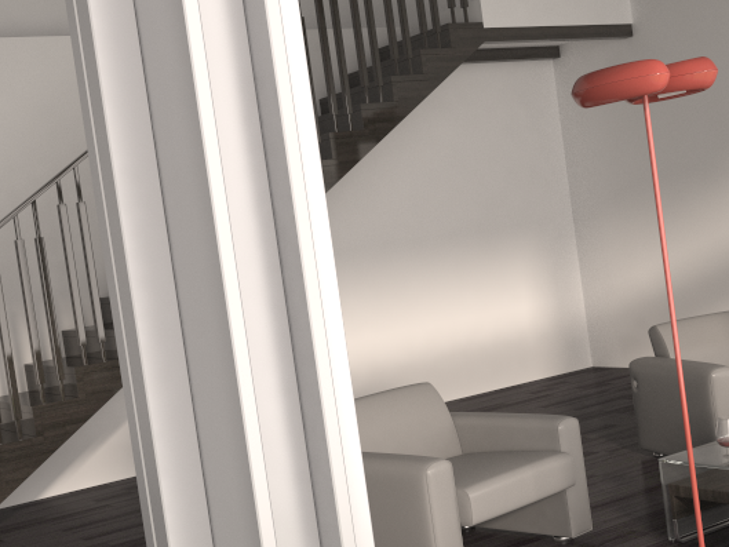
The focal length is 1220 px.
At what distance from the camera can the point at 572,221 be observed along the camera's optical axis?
1053cm

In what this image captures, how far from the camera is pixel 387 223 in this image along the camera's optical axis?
9537 millimetres

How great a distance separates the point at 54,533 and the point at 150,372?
5.83 meters

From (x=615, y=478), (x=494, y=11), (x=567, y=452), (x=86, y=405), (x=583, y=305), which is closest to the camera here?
(x=567, y=452)

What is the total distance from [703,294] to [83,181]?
4709mm

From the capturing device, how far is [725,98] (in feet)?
29.3

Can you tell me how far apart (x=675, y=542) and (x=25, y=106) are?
5186 millimetres

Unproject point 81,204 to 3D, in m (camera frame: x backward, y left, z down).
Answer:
(-7.24, 1.65, -0.40)

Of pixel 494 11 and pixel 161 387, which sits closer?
pixel 161 387

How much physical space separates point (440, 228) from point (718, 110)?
2.34 m

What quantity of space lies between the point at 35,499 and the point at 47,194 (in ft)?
6.53

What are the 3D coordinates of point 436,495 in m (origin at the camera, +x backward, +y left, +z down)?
(-4.60, -0.27, 0.84)

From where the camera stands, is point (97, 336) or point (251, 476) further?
point (97, 336)

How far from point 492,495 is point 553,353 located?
18.9ft

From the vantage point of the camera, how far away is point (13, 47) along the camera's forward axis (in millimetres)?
8071

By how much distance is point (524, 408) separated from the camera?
29.1 ft

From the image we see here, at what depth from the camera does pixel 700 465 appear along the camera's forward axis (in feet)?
15.6

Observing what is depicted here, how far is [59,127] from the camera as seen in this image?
26.9 feet

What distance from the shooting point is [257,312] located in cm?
140

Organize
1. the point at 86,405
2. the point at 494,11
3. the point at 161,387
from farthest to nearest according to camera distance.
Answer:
the point at 494,11
the point at 86,405
the point at 161,387

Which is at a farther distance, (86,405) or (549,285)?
(549,285)

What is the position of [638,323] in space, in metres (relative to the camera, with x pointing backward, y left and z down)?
(-10.03, -2.27, 0.41)

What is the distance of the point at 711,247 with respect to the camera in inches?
364
